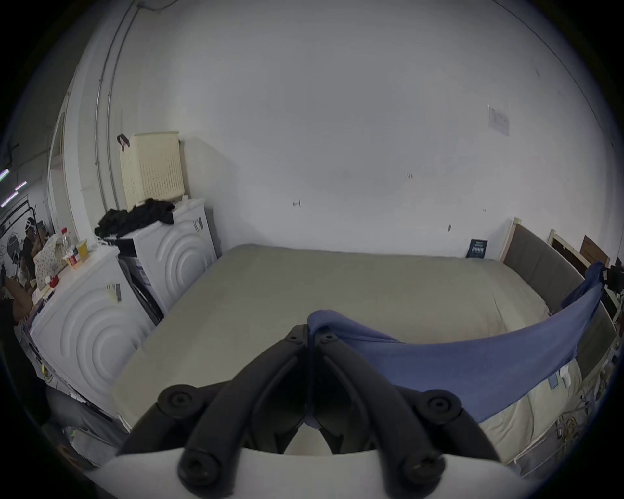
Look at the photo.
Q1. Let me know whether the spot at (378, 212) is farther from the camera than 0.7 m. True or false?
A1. true

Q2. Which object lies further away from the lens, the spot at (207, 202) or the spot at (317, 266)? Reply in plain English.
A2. Comparing the spot at (207, 202) with the spot at (317, 266), the object at greater depth is the spot at (207, 202).

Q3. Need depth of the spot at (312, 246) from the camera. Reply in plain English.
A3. The spot at (312, 246) is at a depth of 1.177 m.

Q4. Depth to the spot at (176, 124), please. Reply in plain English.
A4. The image puts the spot at (176, 124) at a depth of 0.886 m.

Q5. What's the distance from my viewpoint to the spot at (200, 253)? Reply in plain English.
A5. The distance from the camera to the spot at (200, 253) is 1.021 m.

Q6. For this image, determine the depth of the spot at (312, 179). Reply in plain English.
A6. The camera's distance to the spot at (312, 179) comes out to 0.984 m.

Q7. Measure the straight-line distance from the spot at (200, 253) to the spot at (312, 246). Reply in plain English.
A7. The real-world distance between the spot at (200, 253) and the spot at (312, 246) is approximately 0.717 m.

